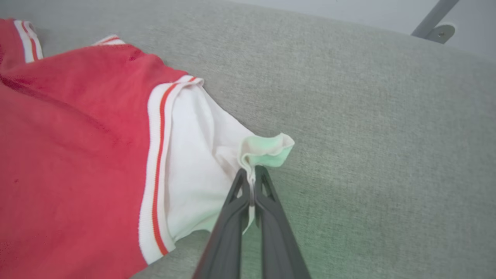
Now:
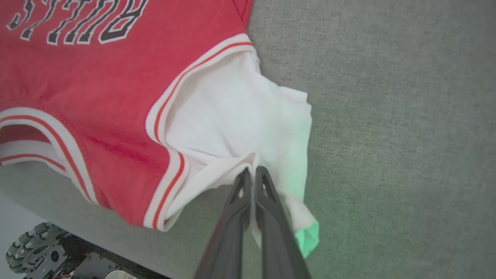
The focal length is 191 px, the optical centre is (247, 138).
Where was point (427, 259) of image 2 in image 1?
out of view
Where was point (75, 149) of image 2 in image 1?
out of view
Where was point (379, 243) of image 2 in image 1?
out of view
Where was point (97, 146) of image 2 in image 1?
out of view
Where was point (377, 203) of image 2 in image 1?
out of view
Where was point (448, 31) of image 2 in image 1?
out of view
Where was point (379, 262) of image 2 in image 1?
out of view
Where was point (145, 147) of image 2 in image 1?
out of view
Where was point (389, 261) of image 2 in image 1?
out of view
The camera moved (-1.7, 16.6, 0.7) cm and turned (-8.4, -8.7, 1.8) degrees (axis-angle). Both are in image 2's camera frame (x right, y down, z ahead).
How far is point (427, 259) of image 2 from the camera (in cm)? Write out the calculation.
Match in image 1: out of view, so can't triangulate
Estimated depth ~ 11.4 cm
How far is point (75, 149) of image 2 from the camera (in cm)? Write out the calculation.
Match in image 1: out of view, so can't triangulate
Estimated depth ~ 15.3 cm
